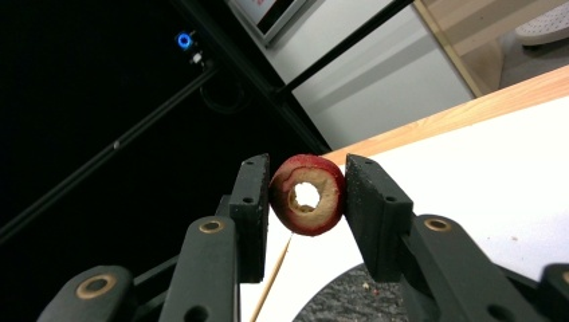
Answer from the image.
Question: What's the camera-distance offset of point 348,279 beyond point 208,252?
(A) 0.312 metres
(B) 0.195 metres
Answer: (B) 0.195 metres

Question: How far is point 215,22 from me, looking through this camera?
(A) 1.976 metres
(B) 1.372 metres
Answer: (B) 1.372 metres

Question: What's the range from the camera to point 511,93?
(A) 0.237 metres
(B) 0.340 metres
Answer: (B) 0.340 metres

